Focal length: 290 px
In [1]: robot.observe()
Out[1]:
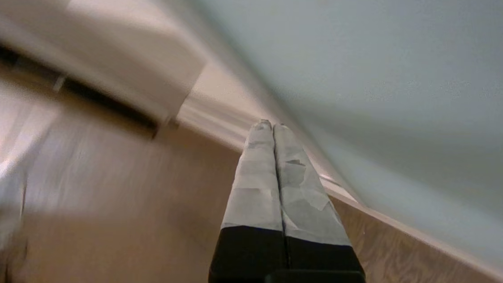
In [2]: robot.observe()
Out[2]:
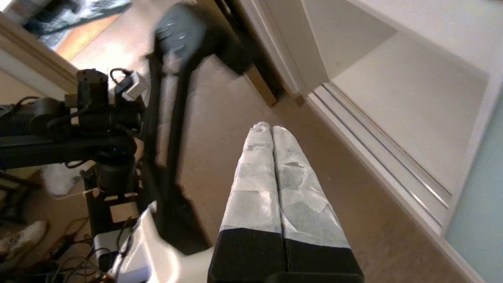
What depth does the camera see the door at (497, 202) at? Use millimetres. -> Around 348 mm
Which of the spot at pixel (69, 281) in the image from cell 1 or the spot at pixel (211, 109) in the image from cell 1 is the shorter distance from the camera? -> The spot at pixel (211, 109) in the image from cell 1
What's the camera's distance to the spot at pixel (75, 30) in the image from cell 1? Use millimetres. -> Around 697 mm
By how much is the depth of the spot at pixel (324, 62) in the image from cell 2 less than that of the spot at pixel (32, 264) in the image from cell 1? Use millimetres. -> 269 mm
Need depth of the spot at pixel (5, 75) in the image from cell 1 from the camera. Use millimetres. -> Around 714 mm
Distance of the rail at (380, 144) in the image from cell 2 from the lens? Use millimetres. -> Around 904 mm
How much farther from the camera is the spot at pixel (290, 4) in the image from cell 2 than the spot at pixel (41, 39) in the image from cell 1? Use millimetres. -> 194 mm
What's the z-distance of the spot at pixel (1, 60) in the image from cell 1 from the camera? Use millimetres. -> Around 716 mm
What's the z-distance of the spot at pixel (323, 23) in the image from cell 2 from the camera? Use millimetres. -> Around 922 mm
